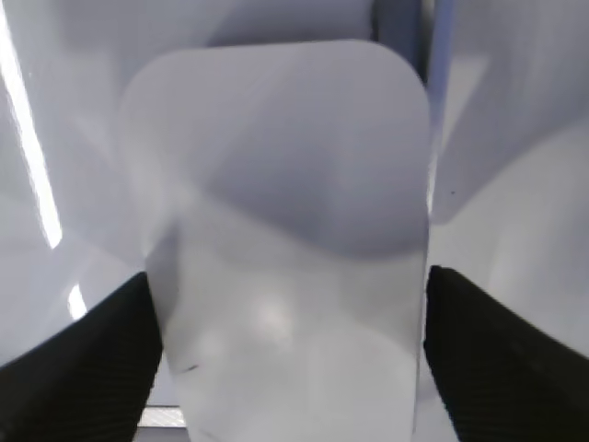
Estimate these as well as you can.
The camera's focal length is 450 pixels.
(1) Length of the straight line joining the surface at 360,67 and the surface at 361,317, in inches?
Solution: Estimated: 2.1 in.
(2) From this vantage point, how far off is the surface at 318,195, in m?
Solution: I'd estimate 0.091 m.
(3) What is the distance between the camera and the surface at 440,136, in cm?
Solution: It's 12.5 cm away.
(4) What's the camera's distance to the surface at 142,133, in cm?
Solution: Depth: 9.0 cm.
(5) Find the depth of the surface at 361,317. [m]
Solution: 0.100 m.
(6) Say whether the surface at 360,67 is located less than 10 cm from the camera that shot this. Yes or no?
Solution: Yes.
